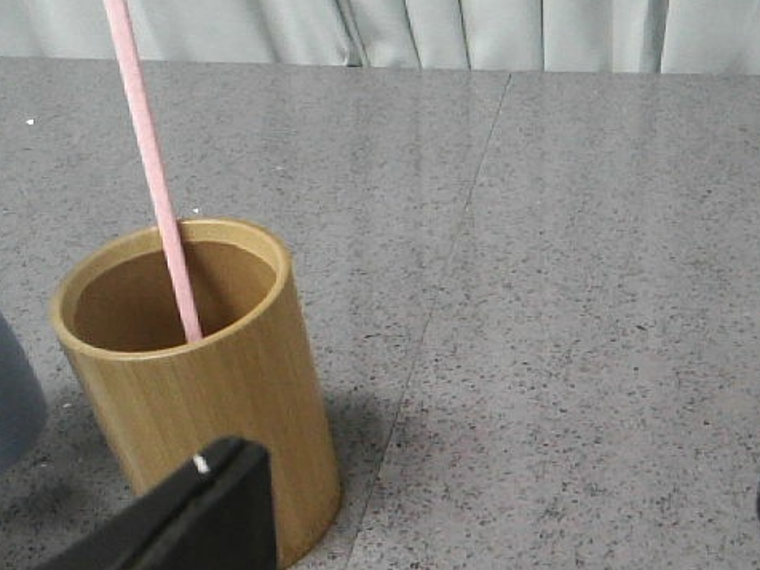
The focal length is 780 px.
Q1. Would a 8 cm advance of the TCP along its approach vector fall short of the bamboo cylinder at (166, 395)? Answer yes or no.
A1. yes

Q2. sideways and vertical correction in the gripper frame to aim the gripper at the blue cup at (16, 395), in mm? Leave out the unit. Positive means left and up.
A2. [193, -84]

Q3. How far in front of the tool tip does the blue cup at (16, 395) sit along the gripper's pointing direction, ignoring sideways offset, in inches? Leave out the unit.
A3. 6.9

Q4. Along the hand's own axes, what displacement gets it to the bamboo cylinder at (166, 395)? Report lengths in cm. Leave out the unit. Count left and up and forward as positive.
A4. [11.3, -5.9, 13.2]

